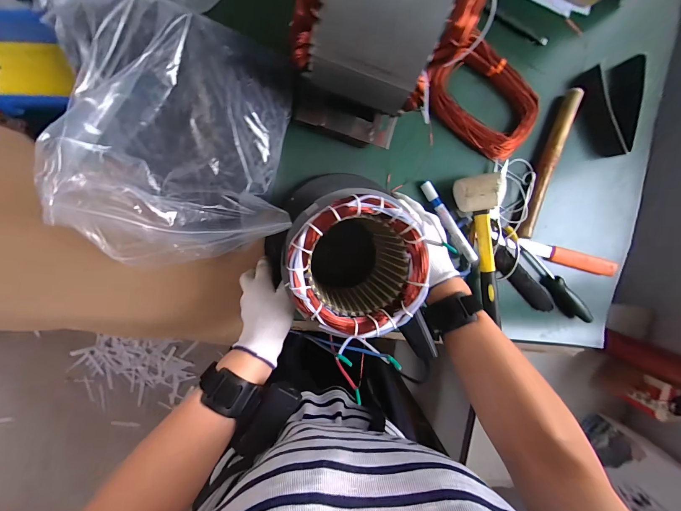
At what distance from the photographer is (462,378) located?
321mm

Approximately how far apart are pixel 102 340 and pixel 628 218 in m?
1.656

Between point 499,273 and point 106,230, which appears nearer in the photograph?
point 106,230

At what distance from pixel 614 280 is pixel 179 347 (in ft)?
4.602

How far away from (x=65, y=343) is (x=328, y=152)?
1378 mm

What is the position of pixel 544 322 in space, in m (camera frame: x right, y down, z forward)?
(0.360, 0.119, 0.519)

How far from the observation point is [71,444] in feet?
4.110

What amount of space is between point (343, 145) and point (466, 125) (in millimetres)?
181

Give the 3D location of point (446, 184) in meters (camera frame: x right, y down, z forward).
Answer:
(0.163, -0.108, 0.449)

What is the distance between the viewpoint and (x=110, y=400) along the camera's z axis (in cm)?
124.1

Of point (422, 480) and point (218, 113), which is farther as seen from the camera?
point (218, 113)

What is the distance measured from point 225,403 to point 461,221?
40.6 cm

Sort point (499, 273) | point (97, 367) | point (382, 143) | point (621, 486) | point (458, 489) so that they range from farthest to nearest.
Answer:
point (97, 367) → point (621, 486) → point (499, 273) → point (382, 143) → point (458, 489)

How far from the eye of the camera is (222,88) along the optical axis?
0.322 metres

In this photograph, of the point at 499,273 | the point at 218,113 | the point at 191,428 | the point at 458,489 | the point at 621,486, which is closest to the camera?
the point at 458,489

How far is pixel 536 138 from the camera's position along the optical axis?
485 mm

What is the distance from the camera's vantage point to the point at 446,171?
1.454 ft

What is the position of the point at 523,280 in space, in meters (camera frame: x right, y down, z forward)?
(0.308, 0.043, 0.492)

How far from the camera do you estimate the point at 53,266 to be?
0.451m

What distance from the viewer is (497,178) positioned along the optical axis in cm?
41.3

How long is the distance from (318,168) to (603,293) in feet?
1.704

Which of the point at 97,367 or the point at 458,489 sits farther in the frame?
the point at 97,367

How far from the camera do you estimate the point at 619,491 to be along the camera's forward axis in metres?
0.643
